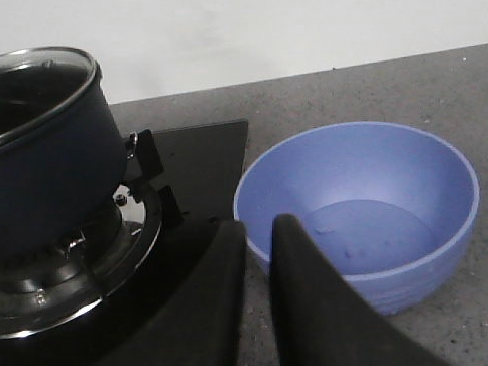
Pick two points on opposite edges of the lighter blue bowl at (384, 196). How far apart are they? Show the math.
Actual size ~ 15.1 cm
Edge pixels: (249, 168), (466, 244)
Size in pixels = sqrt((466 - 249)**2 + (244 - 168)**2) = 230 px
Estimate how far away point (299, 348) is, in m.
0.074
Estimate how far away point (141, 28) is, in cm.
60.6
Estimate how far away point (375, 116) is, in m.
0.509
